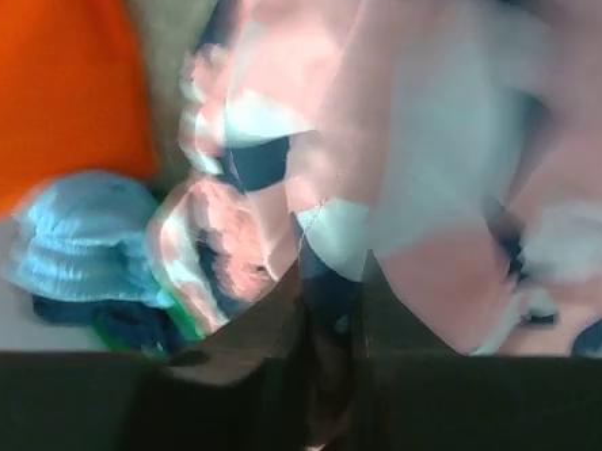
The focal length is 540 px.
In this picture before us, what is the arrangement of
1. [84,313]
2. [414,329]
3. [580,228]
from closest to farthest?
1. [414,329]
2. [580,228]
3. [84,313]

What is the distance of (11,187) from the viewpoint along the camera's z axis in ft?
1.304

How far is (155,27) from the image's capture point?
406 mm

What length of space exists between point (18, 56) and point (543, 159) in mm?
328

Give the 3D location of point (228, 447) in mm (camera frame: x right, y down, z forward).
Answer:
(-7, 21, 52)

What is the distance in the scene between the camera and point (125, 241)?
0.436 metres

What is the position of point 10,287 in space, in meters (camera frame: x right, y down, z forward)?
(-0.405, 0.086, 0.794)

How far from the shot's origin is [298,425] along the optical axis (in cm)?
8.1

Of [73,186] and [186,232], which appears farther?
[73,186]

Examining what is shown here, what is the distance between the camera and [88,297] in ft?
1.439

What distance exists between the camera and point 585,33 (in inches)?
7.50

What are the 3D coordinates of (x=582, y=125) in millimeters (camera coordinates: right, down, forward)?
(118, -42, 211)

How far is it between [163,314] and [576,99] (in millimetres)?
491

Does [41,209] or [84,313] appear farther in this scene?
[84,313]

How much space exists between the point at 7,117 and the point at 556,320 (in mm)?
361

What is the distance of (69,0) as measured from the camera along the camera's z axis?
1.217 ft

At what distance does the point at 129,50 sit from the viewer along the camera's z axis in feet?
1.403

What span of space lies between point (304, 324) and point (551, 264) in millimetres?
196

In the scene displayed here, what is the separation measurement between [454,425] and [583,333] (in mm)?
277

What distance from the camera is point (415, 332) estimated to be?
3.32 inches

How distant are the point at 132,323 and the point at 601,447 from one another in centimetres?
63.2

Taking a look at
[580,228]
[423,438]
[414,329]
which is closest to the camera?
[423,438]

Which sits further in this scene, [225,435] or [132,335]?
[132,335]
